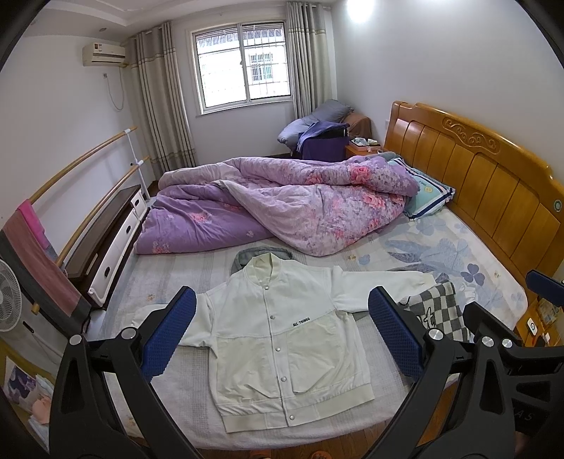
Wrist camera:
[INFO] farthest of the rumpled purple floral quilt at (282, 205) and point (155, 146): point (155, 146)
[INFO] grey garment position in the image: (255, 251)
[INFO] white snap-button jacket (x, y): (282, 335)
